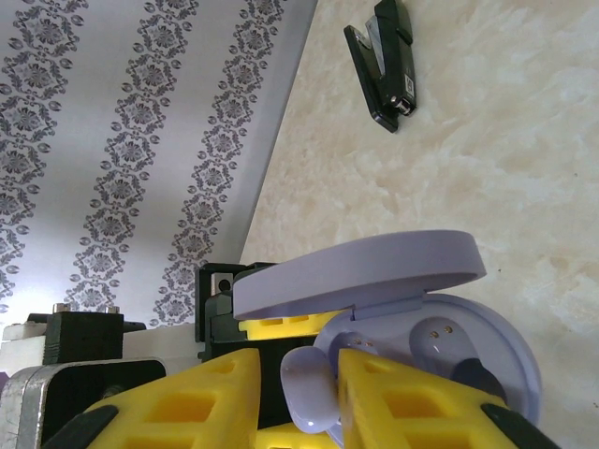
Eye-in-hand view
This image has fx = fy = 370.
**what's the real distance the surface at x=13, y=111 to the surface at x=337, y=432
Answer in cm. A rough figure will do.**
59 cm

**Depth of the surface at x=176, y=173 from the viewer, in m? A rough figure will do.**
0.60 m

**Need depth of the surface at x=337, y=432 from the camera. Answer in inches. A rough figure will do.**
4 in

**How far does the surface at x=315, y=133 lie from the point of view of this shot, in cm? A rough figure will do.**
50 cm

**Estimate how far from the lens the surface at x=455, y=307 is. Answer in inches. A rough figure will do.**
3 in

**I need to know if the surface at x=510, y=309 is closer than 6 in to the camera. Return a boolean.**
False

